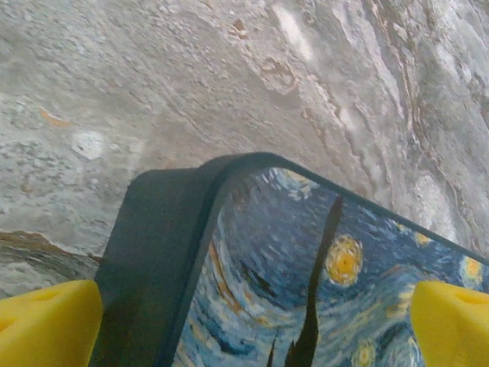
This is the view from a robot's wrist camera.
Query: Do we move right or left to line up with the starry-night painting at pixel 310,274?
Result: right
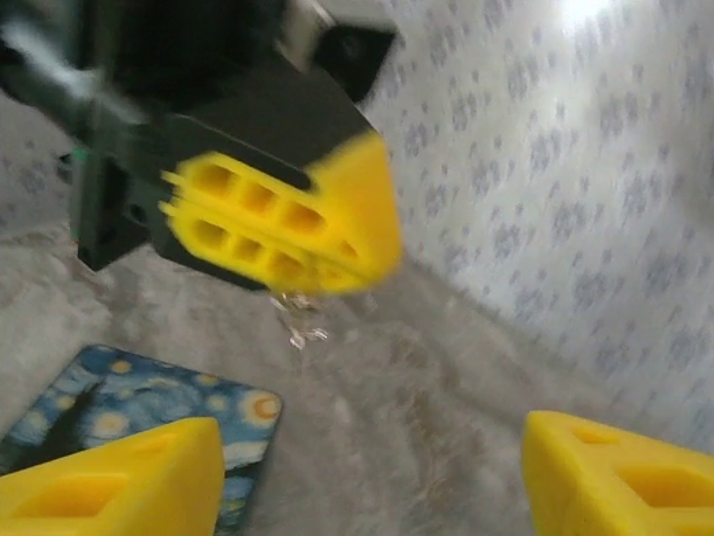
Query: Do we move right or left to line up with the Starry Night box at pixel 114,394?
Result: left
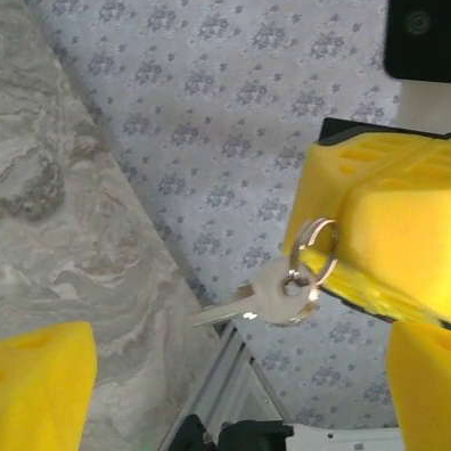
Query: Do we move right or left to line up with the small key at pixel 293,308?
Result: right
